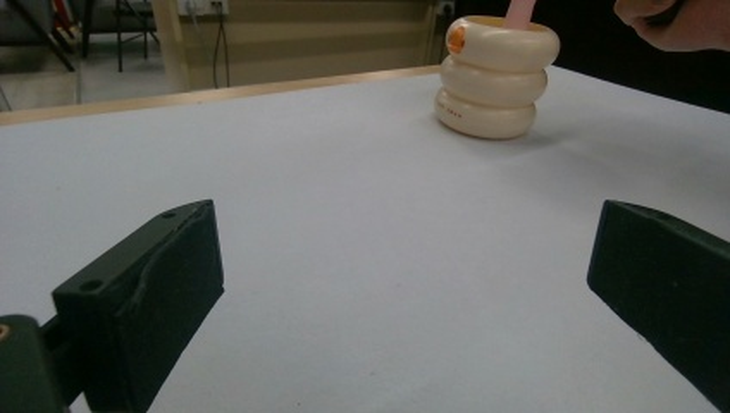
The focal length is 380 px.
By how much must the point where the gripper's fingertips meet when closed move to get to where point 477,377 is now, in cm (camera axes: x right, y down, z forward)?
(3.8, 7.1, 4.7)

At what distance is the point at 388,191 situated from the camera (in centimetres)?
27.6

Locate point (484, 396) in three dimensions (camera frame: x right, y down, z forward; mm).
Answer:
(49, 78, 152)

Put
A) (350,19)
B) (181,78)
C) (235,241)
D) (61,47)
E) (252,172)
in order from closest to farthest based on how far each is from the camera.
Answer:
(235,241) → (252,172) → (181,78) → (350,19) → (61,47)

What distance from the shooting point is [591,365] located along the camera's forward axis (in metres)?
0.17

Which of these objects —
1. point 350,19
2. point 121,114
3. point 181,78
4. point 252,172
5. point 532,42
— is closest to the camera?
point 252,172

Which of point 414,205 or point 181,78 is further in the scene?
point 181,78

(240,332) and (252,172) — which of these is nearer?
(240,332)

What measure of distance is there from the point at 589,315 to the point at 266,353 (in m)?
0.16

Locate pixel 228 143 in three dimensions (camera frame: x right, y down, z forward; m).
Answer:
(-0.118, -0.055, 0.320)

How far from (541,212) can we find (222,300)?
219 mm

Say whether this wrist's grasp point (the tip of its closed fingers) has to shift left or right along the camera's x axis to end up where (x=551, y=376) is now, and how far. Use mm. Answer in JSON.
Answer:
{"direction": "right", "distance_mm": 72}

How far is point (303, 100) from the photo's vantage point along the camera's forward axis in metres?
0.42

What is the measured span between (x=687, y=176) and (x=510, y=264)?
0.25 metres

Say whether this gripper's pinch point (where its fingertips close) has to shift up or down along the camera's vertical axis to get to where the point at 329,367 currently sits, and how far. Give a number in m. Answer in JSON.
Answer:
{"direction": "down", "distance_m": 0.066}

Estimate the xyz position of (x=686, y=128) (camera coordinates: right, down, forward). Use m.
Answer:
(0.383, -0.094, 0.442)

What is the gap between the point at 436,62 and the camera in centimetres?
195.0

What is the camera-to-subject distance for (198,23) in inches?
52.91

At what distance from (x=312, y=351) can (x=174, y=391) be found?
55 millimetres

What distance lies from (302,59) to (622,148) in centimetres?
144.3

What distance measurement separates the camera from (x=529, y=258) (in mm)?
226

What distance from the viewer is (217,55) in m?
1.43

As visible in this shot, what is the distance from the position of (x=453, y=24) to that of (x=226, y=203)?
26.3 centimetres

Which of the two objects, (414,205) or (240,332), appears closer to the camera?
(240,332)

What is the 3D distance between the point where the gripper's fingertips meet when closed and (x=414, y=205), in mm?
155

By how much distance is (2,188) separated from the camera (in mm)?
242

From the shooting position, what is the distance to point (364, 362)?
0.16 metres
